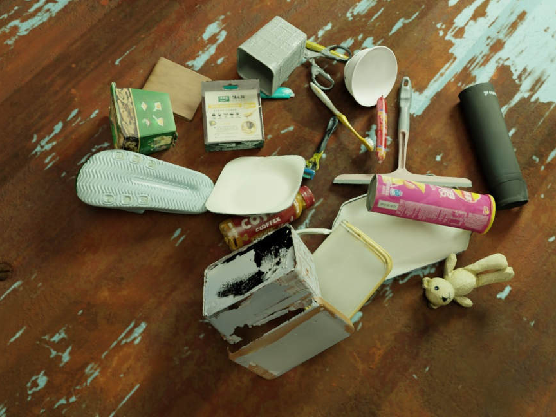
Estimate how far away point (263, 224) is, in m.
1.032
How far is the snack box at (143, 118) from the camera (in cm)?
108.3
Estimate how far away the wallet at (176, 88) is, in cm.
115.3
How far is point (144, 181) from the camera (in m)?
1.020
